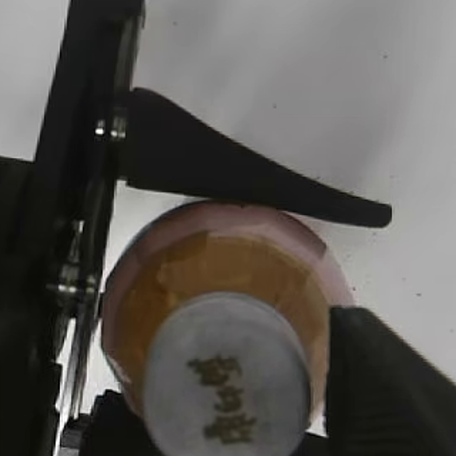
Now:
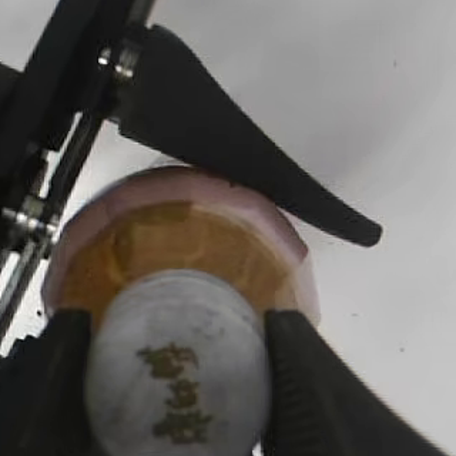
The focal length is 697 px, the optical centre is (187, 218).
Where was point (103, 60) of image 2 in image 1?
[99, 130]
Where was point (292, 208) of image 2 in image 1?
[301, 216]
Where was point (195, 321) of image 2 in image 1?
[220, 337]
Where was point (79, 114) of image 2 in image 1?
[90, 182]
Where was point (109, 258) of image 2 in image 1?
[148, 299]
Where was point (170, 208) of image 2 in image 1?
[190, 242]
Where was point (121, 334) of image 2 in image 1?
[161, 364]
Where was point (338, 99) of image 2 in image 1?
[338, 98]
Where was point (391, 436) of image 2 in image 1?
on the gripper
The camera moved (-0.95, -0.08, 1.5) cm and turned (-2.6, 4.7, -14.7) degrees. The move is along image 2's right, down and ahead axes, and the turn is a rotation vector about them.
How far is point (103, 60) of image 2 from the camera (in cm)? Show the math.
In image 1: (99, 130)
Lens distortion: small
Without the rotation = (99, 130) rotated by (2.6, -4.7, 14.7) degrees = (70, 69)
Disparity in x = 70 - 103 = -33 px
Pixels from centre = 70 - 187 = -117 px
Depth = (focal length * move right - pixels from centre * move ahead) / disparity = (697 * (-0.95) - (-117) * 1.5) / (-33) = (-662.15 - (-175.5)) / (-33) = -486.65 / (-33) = 14.7 cm
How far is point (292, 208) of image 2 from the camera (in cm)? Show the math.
In image 1: (301, 216)
Lens distortion: small
Without the rotation = (301, 216) rotated by (2.6, -4.7, 14.7) degrees = (244, 206)
Disparity in x = 244 - 292 = -48 px
Pixels from centre = 244 - 187 = 57 px
Depth = (focal length * move right - pixels from centre * move ahead) / disparity = (697 * (-0.95) - 57 * 1.5) / (-48) = (-662.15 - 85.5) / (-48) = -747.65 / (-48) = 15.6 cm
